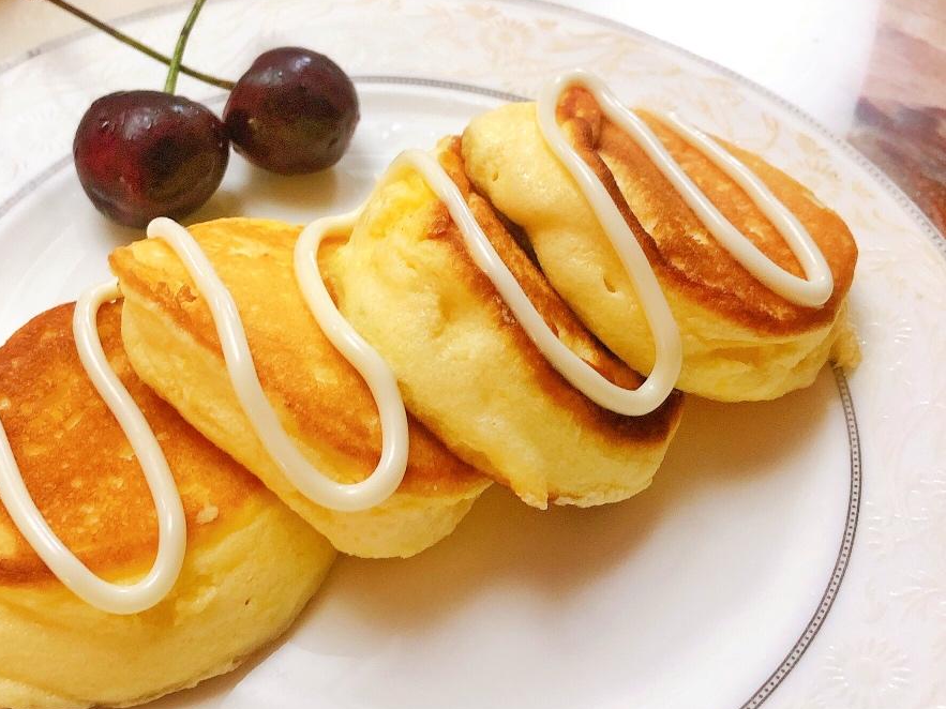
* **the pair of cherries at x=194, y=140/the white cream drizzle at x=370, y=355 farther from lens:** The pair of cherries.
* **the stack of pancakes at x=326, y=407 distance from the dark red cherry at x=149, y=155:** 7.8 centimeters.
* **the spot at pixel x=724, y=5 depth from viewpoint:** 37.5 centimeters.
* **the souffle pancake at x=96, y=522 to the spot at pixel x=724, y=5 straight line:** 21.6 centimeters.
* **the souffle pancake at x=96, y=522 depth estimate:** 23.3 centimeters.
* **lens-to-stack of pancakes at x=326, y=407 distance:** 23.5 centimeters.
